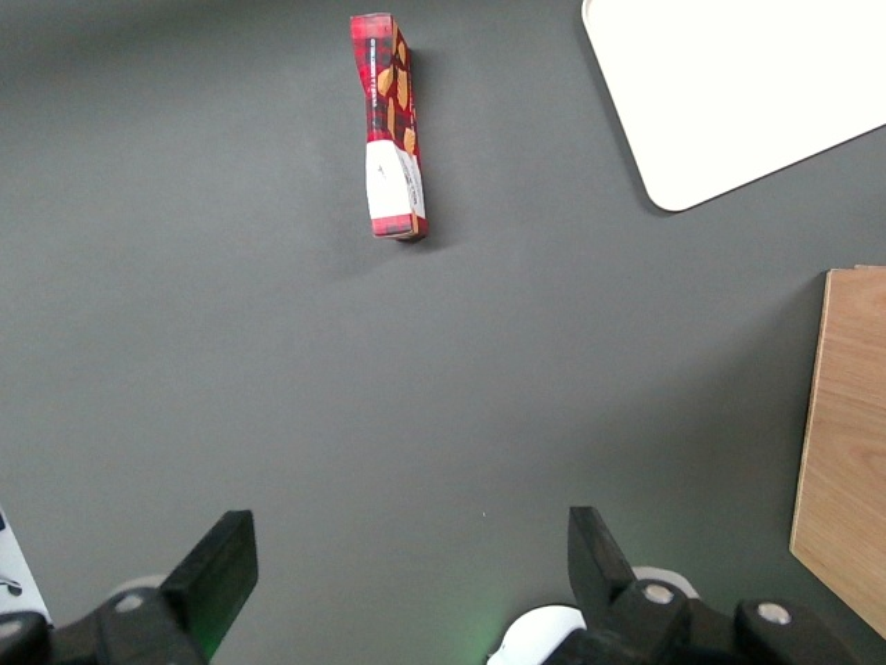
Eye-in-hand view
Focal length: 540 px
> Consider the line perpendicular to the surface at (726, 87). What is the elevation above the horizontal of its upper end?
approximately 90 deg
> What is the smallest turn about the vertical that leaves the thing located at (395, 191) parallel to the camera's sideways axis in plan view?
approximately 84 deg
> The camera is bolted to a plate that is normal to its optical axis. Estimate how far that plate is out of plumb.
approximately 82 deg
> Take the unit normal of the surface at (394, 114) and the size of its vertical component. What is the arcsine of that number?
approximately 13 deg
